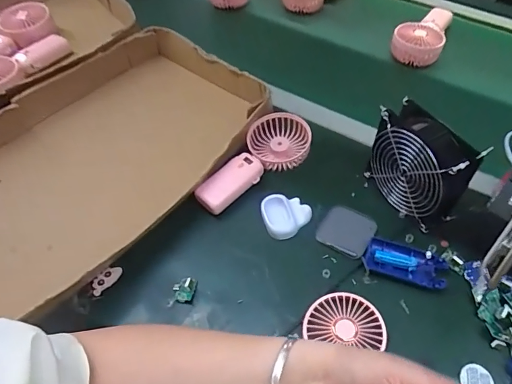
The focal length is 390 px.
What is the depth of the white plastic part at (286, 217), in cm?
51.7
